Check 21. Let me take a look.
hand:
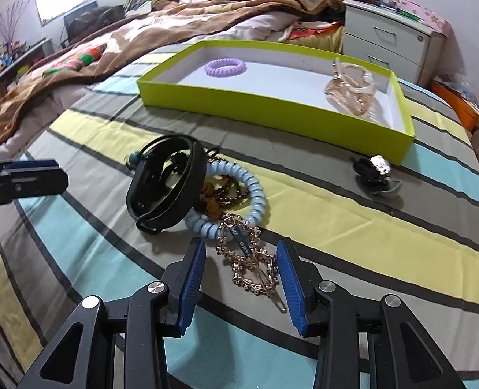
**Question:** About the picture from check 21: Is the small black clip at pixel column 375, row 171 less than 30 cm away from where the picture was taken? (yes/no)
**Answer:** yes

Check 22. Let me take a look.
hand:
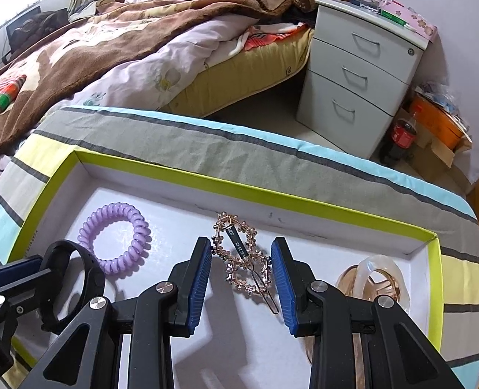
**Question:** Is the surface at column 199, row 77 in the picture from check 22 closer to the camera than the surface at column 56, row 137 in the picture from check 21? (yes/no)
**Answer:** no

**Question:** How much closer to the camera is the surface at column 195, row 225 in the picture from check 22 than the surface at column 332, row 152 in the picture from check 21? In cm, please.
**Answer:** 2.6 cm

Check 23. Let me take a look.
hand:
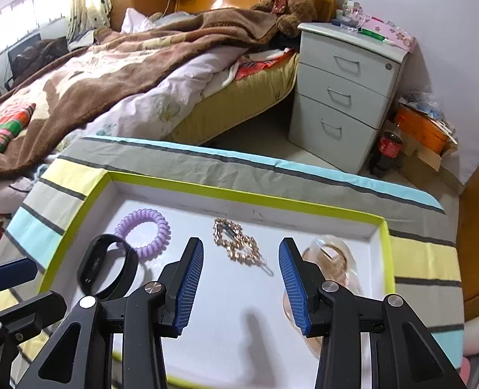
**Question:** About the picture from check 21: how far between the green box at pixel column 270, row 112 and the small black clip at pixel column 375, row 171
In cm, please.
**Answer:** 9.4 cm

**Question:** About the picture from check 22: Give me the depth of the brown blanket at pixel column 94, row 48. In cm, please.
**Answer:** 47.0 cm

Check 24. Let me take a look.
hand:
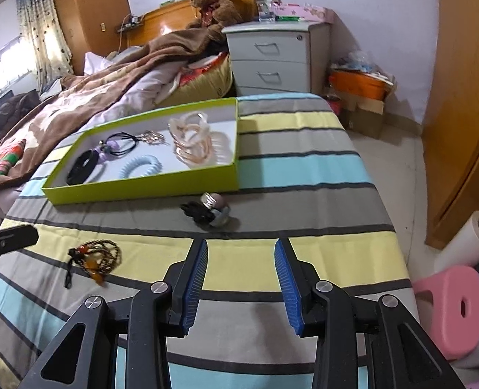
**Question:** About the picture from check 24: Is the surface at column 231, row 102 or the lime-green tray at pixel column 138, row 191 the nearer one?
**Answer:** the lime-green tray at pixel column 138, row 191

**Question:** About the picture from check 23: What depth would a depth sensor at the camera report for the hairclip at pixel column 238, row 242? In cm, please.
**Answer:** 19.0 cm

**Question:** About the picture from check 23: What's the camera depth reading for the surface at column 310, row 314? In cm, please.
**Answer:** 6.8 cm

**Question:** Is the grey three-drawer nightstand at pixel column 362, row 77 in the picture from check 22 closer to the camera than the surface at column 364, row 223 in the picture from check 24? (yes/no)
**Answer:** no

